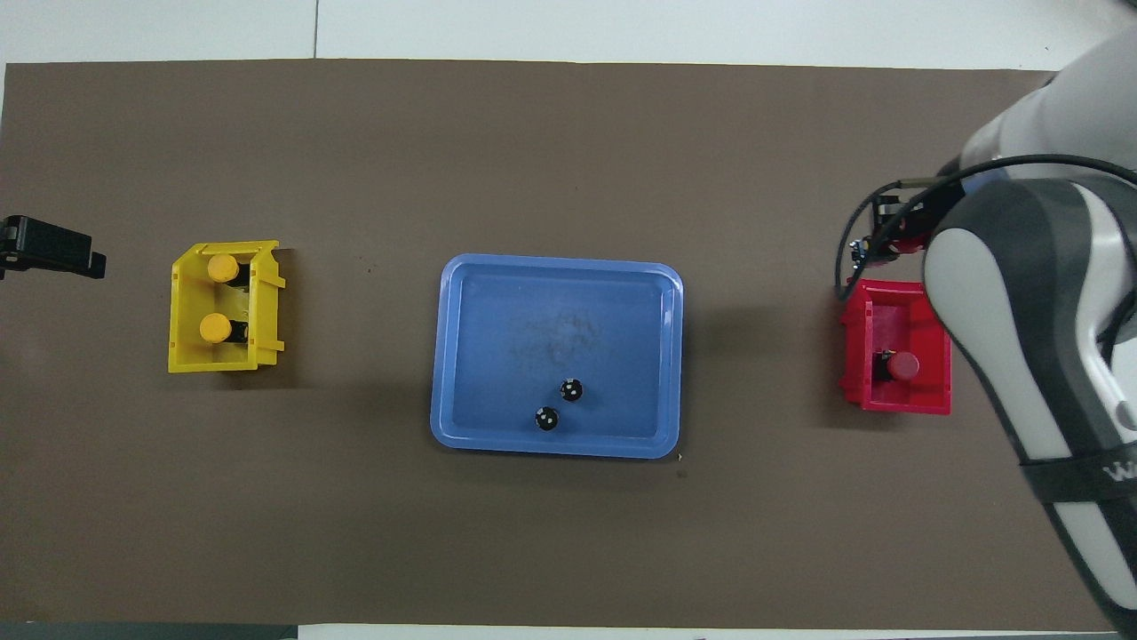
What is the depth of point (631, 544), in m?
0.818
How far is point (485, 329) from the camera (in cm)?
85.3
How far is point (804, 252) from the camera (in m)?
0.873
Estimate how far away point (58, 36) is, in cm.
91.8
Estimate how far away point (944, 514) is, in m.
0.822
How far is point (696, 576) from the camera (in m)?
0.816
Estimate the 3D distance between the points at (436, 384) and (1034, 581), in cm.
84.6
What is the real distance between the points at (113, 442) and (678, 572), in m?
0.796
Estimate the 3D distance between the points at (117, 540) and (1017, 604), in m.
1.207
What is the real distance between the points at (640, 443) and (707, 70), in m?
0.549
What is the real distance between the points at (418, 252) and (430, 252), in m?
0.016
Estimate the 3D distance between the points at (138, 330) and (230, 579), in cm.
36.6
